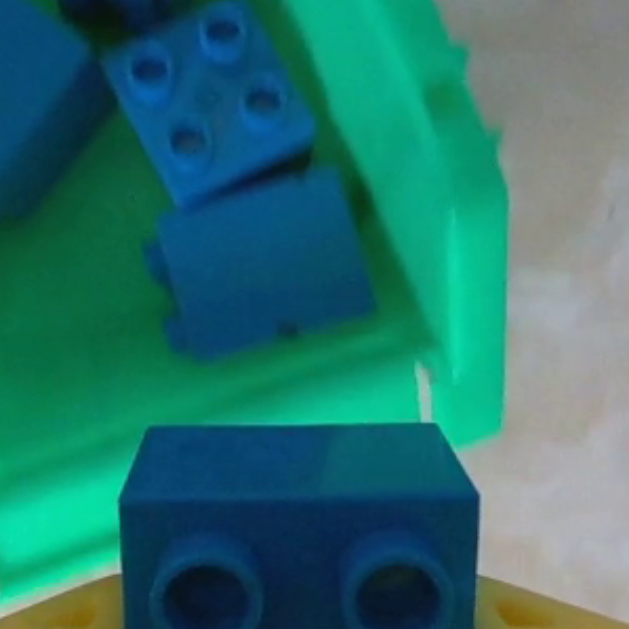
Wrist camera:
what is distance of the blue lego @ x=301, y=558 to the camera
~3 inches
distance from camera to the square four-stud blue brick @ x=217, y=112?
~6 inches
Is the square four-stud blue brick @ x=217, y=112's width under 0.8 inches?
No
